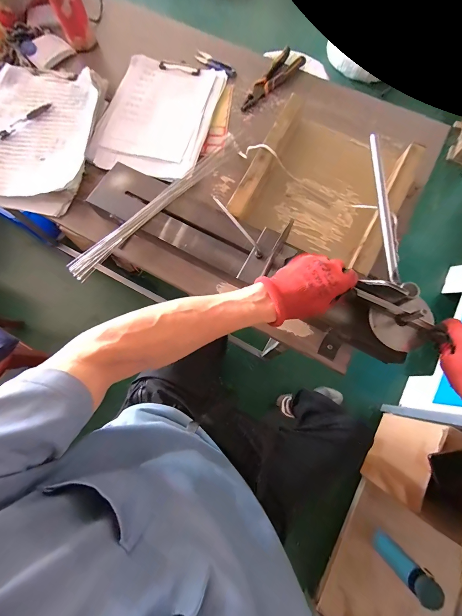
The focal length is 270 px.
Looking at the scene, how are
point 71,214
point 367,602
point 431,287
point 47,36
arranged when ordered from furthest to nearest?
point 431,287 > point 367,602 > point 47,36 > point 71,214

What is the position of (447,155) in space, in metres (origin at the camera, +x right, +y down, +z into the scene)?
(1.020, -0.719, 1.258)

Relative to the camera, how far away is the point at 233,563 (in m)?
0.242

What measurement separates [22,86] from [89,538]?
776 mm

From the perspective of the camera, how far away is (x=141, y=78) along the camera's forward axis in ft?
1.904

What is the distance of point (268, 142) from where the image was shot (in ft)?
1.629

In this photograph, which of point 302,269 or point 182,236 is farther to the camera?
point 182,236

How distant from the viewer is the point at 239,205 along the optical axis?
473 millimetres

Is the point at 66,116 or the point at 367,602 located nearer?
the point at 66,116

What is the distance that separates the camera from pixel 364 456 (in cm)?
92.0

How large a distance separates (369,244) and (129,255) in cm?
42.8

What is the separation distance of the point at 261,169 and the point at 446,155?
4.342 feet

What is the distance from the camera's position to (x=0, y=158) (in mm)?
516

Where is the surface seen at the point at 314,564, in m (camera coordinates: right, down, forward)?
(0.266, 0.813, 0.846)

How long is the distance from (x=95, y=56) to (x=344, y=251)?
0.720 meters

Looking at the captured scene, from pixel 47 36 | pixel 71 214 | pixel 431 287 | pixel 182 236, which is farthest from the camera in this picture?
pixel 431 287

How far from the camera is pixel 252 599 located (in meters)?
0.223

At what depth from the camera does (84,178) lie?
0.527m

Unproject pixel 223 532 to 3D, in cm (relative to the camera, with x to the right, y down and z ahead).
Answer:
(-0.7, 22.8, 27.2)

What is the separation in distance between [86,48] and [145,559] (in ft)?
2.976

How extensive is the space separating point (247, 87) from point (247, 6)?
1.591 meters

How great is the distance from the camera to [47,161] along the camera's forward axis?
52.6 centimetres

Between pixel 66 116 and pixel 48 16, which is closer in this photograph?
pixel 66 116
